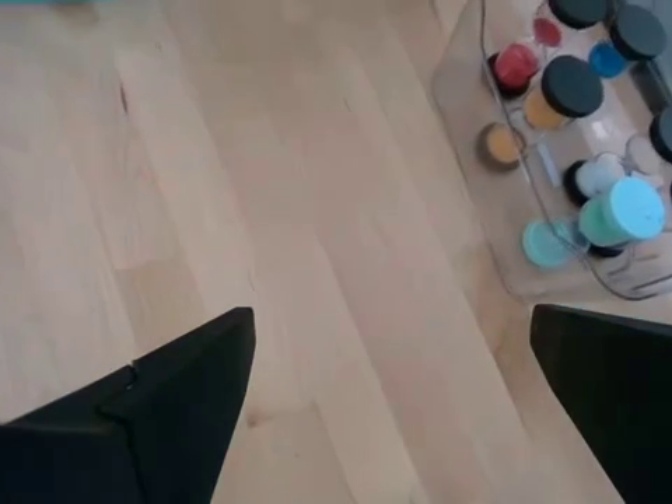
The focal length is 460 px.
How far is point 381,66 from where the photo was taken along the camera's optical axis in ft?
1.299

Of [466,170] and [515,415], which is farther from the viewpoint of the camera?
[466,170]

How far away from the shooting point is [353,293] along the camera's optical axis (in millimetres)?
341

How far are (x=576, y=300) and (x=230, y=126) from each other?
319 mm

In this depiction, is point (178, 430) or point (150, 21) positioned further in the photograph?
point (150, 21)

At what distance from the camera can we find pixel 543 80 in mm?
301

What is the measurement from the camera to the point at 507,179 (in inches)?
15.52

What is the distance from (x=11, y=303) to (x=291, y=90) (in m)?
0.247

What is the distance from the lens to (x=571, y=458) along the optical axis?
34.4cm

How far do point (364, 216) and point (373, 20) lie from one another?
0.187 meters

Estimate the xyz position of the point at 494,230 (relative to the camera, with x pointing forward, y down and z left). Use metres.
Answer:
(0.379, -0.018, -0.135)

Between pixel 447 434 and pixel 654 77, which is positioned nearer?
pixel 447 434

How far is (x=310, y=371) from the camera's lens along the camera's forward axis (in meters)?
0.320

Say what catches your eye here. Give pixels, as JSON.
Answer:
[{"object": "clear tray", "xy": [639, 280]}]

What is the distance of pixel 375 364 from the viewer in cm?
33.1

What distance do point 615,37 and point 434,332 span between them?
0.857 ft

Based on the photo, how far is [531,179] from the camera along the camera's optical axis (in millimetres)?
397

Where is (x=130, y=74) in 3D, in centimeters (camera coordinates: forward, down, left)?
(34.7, -13.3, 15.4)
